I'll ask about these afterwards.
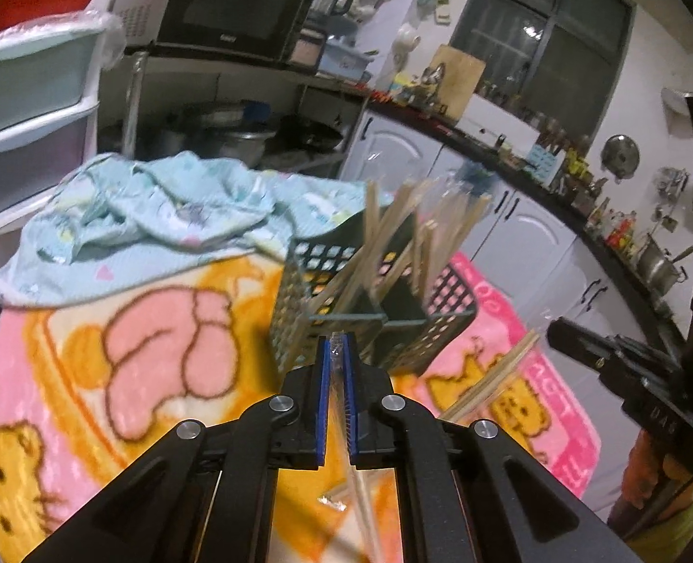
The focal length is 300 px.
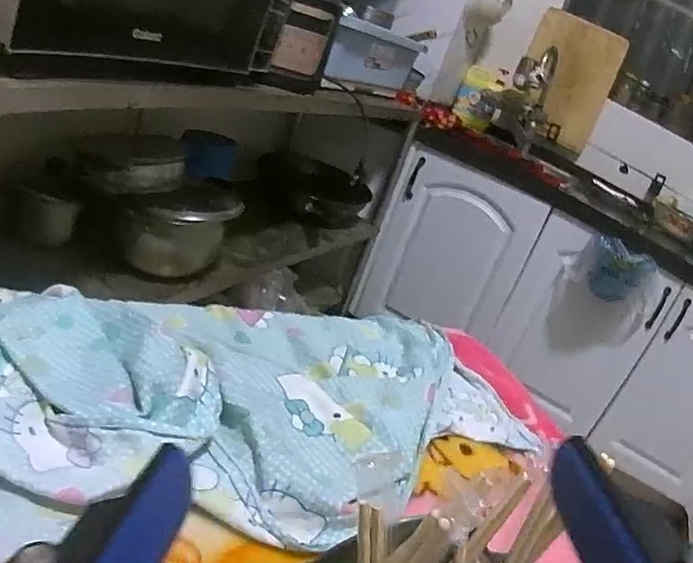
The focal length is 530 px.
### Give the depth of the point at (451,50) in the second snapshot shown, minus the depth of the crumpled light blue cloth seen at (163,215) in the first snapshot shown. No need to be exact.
50 inches

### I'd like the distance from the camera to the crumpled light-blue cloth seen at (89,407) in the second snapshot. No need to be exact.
Approximately 14 inches

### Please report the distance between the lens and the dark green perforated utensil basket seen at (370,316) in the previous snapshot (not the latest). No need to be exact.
Approximately 8 inches

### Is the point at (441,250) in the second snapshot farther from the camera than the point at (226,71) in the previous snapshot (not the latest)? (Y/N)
Y

